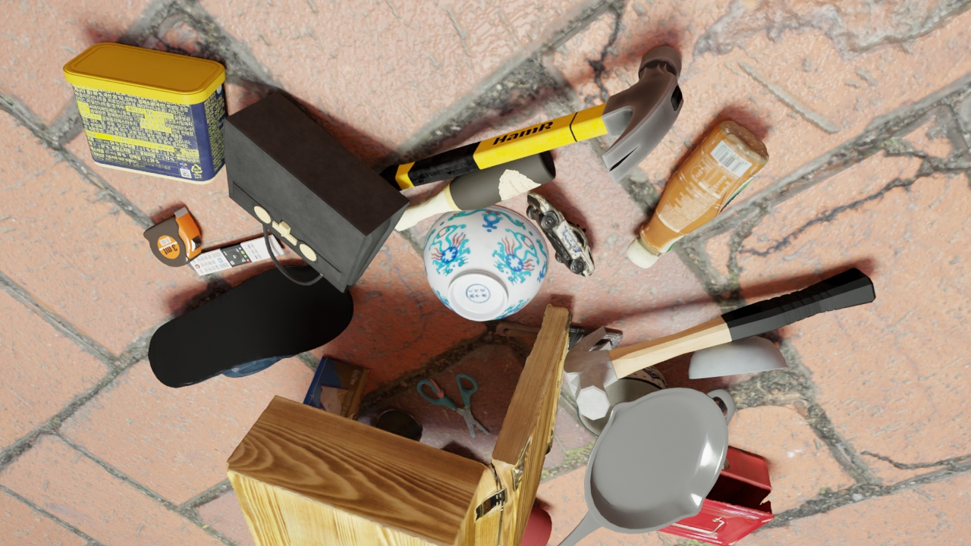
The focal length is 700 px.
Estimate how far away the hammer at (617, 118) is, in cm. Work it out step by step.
Edge pixels: (389, 183), (679, 53)
True size across the line of sight ≈ 29.5 cm
Apparent size = √((679 - 389)² + (183 - 53)²) = 318 px
Distance from the camera = focal length · true size / apparent size = 700 · 29.5 / 318 = 64.9 cm
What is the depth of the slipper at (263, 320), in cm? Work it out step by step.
Edge pixels: (148, 355), (349, 291)
True size across the line of sight ≈ 26.3 cm
Apparent size = √((349 - 148)² + (355 - 291)²) = 211 px
Distance from the camera = focal length · true size / apparent size = 700 · 26.3 / 211 = 87.3 cm
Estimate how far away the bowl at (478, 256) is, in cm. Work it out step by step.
Edge pixels: (423, 259), (549, 259)
True size across the line of sight ≈ 13.9 cm
Apparent size = 549 - 423 = 126 px
Distance from the camera = focal length · true size / apparent size = 700 · 13.9 / 126 = 77.2 cm
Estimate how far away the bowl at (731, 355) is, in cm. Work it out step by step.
Edge pixels: (688, 369), (784, 357)
True size across the line of sight ≈ 10.9 cm
Apparent size = √((784 - 688)² + (369 - 357)²) = 97 px
Distance from the camera = focal length · true size / apparent size = 700 · 10.9 / 97 = 78.7 cm
